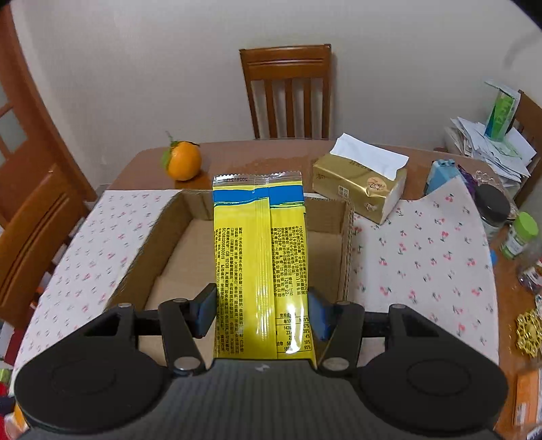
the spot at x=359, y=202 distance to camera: 14.0 inches
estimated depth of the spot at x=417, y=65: 29.8 inches
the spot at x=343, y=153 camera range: 15.4 inches
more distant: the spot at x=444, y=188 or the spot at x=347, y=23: the spot at x=347, y=23
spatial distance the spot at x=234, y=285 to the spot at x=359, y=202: 11.1 inches
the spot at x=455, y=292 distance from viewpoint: 10.5 inches
